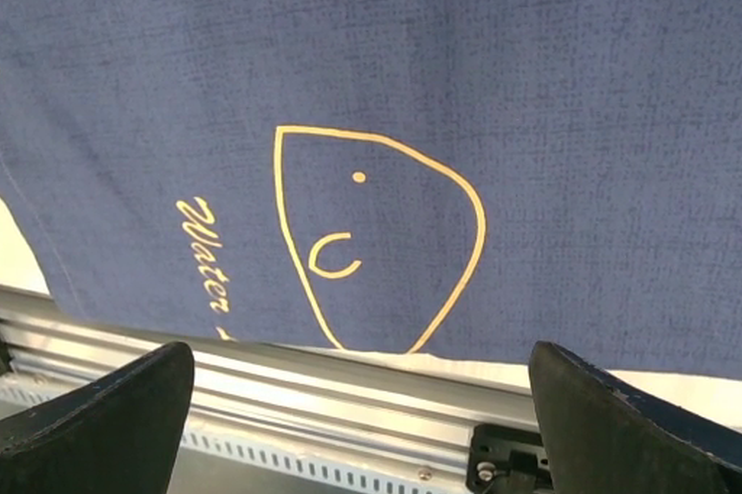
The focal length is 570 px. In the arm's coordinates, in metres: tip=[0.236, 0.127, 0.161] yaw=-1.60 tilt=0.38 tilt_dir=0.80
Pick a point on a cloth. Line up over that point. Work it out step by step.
Cloth: pixel (442, 136)
Going straight down, the gripper lands at: (451, 140)
Gap right in the image: about -0.004 m
Gap up in the image: about 0.002 m
Image right, in the arm's axes = (cos(yaw), sin(yaw)) = (cos(-1.60), sin(-1.60)) = (-0.029, -1.000)
Image up, in the arm's axes = (-sin(yaw), cos(yaw)) = (1.000, -0.029)
Move = gap right * image right + gap up * image up = -0.004 * (-0.029, -1.000) + 0.002 * (1.000, -0.029) = (0.002, 0.004) m
Goal = tip + move = (0.236, 0.127) + (0.002, 0.004) = (0.238, 0.131) m
Length of the move = sqrt(0.002^2 + 0.004^2) = 0.004 m
Already lined up (within 0.02 m)? 0.004 < 0.02, so yes
